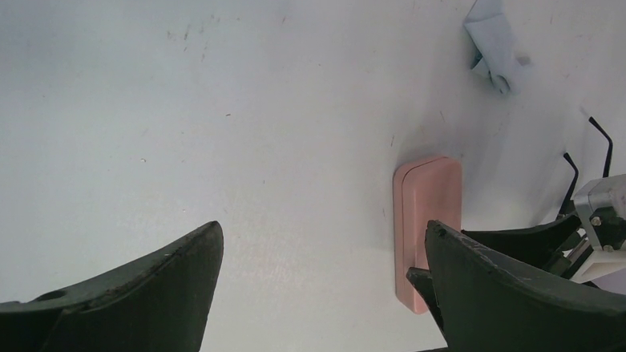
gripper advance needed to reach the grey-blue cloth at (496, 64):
22.6 cm.
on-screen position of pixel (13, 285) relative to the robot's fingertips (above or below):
Below.
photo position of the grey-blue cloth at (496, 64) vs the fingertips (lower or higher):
Higher.
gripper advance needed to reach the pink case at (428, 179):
12.3 cm.
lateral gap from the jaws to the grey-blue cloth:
Right: 16.9 cm.
